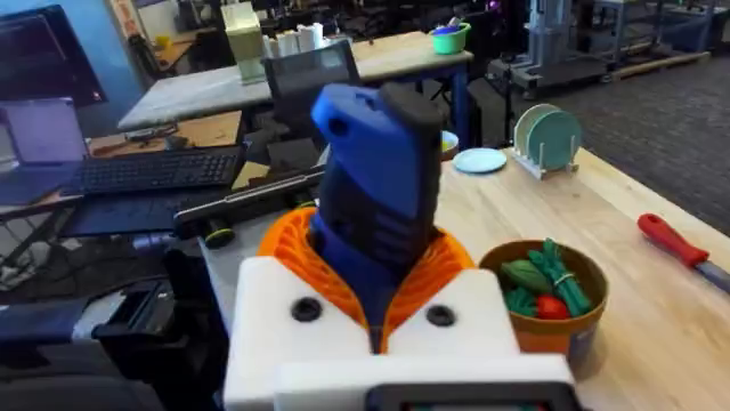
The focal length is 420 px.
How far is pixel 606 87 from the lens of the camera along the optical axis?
3765mm

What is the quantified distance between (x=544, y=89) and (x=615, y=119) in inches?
32.76

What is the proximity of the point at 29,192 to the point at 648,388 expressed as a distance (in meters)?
1.700

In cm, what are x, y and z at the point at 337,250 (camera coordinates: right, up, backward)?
(-1.3, -2.0, -16.6)

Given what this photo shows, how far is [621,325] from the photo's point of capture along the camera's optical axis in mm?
514

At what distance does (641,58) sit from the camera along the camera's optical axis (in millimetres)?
4047

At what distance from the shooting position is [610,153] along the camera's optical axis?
2744mm

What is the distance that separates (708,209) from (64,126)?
2917 mm

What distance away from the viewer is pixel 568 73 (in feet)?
12.398

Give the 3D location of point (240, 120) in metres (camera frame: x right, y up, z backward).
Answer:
(-0.552, 0.336, -1.772)

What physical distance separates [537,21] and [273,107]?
2.781 meters

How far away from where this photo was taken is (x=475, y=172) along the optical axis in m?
0.893

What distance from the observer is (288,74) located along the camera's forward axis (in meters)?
2.026

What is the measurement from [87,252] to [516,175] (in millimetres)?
2414

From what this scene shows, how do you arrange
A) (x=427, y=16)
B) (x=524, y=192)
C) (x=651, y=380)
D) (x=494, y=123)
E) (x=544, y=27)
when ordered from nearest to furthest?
(x=651, y=380), (x=524, y=192), (x=494, y=123), (x=544, y=27), (x=427, y=16)

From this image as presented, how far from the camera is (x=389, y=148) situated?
0.137 m

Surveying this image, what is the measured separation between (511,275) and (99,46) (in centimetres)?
303.5

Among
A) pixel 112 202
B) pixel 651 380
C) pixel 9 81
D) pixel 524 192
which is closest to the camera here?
pixel 651 380

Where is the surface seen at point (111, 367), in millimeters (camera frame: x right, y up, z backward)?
(-222, -144, -358)

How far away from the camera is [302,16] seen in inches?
167.91

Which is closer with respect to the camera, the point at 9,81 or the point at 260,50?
the point at 9,81

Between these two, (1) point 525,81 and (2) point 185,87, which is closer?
(2) point 185,87
